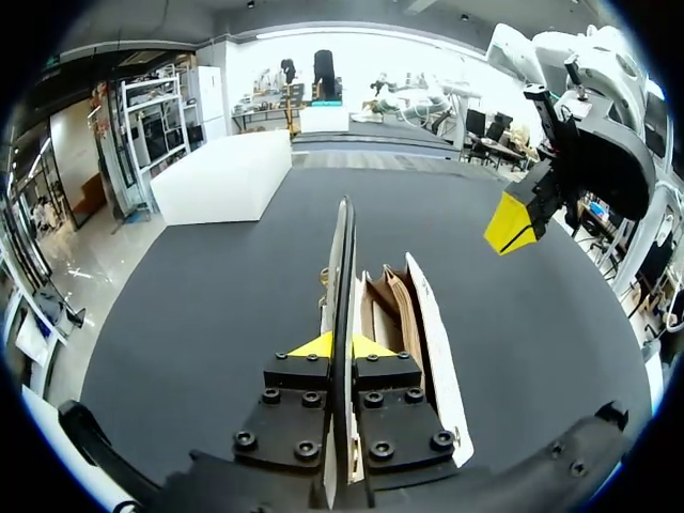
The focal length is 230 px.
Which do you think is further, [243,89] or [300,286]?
[243,89]

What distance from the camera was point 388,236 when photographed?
1.518 feet

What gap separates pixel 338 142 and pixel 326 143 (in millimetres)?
68

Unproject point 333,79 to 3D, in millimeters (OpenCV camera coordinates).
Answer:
(-161, -3714, 3737)

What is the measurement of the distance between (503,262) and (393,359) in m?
0.454

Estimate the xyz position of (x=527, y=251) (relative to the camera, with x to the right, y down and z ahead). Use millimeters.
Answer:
(465, -8, 426)

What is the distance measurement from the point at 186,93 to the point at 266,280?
16.700ft

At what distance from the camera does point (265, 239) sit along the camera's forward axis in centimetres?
45.5

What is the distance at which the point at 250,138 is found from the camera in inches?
25.09

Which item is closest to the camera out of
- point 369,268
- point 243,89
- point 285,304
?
point 285,304

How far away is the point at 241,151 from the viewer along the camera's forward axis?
1.660 ft

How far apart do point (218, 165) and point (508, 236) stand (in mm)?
525

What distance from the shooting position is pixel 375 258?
1.350 ft

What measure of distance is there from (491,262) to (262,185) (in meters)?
0.554

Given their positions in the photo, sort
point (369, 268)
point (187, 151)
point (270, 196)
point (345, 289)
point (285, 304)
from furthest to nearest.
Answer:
point (187, 151), point (270, 196), point (369, 268), point (285, 304), point (345, 289)

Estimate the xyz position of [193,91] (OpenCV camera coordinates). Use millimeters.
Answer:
(-3068, -3404, 2997)

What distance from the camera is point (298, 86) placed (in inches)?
163.15

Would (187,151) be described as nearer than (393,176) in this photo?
No

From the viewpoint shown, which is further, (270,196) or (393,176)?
(393,176)

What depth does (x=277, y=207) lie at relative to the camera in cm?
55.9

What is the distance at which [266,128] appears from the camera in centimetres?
457.6

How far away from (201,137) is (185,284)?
14.324 feet

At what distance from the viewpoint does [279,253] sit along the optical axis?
422 mm
